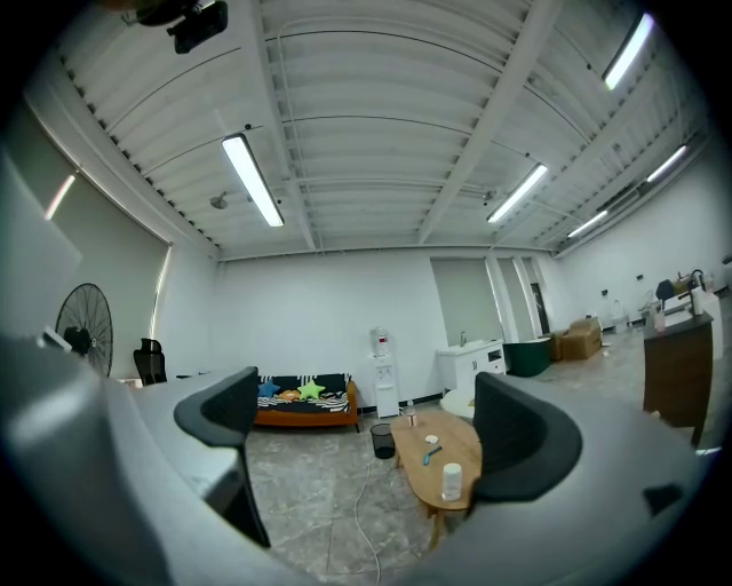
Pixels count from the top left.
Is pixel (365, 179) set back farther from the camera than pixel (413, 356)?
No.
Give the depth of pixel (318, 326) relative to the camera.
~2.59 m.
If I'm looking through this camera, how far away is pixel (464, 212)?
~2.45 m.
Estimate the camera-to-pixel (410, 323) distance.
~2.74 m.
